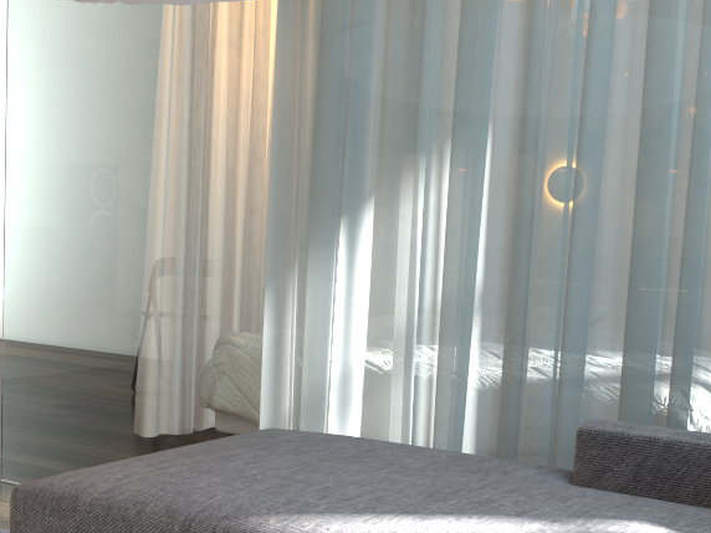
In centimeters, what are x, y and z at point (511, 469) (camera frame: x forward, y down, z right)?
(250, 46, 36)

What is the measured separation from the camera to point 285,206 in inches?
129

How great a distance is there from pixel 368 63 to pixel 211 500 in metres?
1.49

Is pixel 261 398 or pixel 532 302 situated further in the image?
pixel 261 398

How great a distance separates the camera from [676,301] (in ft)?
8.86

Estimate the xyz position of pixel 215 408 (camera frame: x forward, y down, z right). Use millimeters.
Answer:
(3414, 445, -439)

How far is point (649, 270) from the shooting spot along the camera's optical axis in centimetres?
274

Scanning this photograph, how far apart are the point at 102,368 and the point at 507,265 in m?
1.49

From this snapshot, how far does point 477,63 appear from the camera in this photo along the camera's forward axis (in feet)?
9.73

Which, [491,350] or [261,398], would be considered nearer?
[491,350]

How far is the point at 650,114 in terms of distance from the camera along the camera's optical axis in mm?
2739

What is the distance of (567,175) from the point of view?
112 inches

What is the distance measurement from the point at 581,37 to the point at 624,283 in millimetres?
624

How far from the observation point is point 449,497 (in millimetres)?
2167

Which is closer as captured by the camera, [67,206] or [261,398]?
[261,398]

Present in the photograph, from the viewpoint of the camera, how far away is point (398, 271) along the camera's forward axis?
122 inches

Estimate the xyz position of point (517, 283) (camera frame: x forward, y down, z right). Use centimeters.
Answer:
(291, 5, 42)

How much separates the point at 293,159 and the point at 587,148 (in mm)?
881

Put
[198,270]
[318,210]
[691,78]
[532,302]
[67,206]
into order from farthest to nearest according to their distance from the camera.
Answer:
1. [67,206]
2. [198,270]
3. [318,210]
4. [532,302]
5. [691,78]

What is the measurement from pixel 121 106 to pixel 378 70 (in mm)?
960

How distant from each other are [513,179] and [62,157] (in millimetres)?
1638

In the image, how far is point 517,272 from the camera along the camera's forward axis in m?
2.91

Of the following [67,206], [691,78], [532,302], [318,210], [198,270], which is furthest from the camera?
[67,206]
